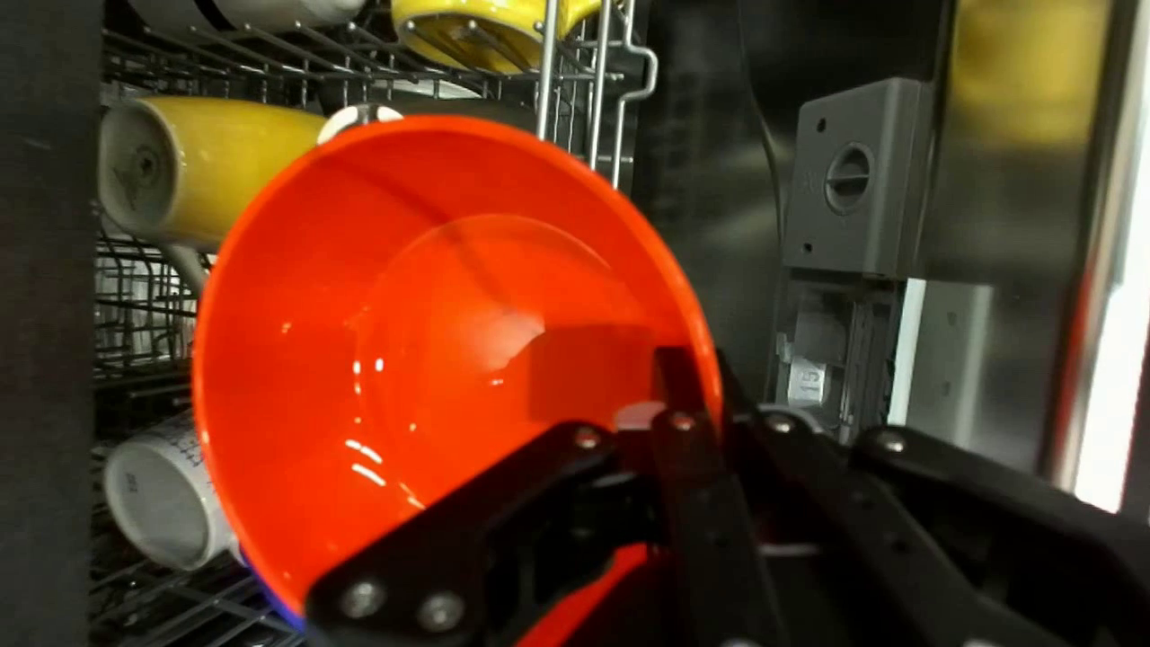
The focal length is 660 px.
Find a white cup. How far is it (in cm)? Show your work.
Position in the image: (161, 503)
Edges: (140, 433), (186, 571)
Apparent size = √((186 − 140)² + (571 − 433)²) = 145 px
True size ≈ 7.8 cm
Depth = focal length × true size / apparent size = 660 × 7.8 / 145 = 35.5 cm
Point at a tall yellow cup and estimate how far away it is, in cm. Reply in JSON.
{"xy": [234, 165], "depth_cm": 31.3}
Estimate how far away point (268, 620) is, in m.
0.32
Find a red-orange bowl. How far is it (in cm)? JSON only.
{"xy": [430, 270], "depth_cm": 20.0}
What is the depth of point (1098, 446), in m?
0.23
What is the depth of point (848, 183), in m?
0.37
